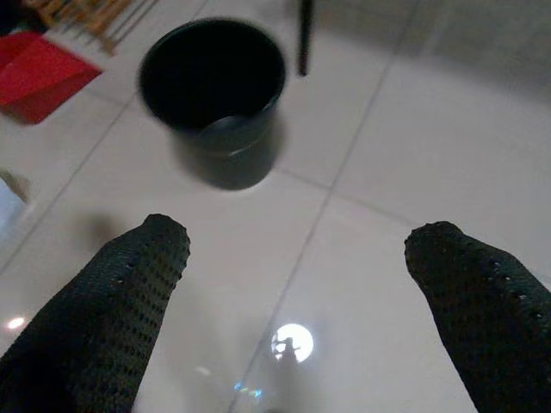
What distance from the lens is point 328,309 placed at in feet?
2.290

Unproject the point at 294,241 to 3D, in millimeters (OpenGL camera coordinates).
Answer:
(45, -82, -756)

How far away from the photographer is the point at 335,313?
2.278 ft

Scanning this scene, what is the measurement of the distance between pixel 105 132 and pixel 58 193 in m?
0.182

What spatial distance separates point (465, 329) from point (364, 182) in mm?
743

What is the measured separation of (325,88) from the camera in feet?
2.930

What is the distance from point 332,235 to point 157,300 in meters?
0.693

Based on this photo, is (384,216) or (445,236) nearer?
(445,236)

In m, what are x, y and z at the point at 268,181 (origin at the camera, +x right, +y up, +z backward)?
(-0.014, 0.050, -0.814)

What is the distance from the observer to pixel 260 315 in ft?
2.302

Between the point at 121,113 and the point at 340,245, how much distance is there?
633 mm

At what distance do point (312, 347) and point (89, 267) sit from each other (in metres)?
0.667

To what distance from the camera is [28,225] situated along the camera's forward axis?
793 millimetres

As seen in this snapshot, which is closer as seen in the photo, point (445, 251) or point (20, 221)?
point (445, 251)

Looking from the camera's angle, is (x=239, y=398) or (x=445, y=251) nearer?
(x=445, y=251)

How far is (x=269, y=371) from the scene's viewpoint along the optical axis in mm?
663

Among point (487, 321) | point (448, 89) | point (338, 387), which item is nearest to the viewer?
point (487, 321)

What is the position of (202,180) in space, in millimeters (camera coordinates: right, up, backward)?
(-169, 54, -824)

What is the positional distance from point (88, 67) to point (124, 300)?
104.1cm

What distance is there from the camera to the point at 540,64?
2.909 feet

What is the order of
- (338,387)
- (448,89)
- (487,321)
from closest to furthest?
(487,321) → (338,387) → (448,89)

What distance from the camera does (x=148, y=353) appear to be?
7.8 cm

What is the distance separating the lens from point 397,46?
92.8 centimetres
